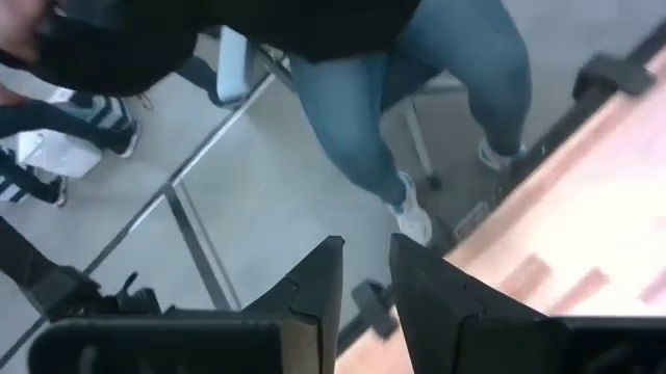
1. Estimate depth: the spot at [638, 263]. I need it in cm. Format: JSON
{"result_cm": 29.5}
2. Determine whether the spot at [564, 58] is positioned farther from the camera than the spot at [184, 167]. Format: JSON
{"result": false}
3. Depth of the spot at [128, 183] from the viewer? I need it in cm. Format: JSON
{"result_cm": 228.9}
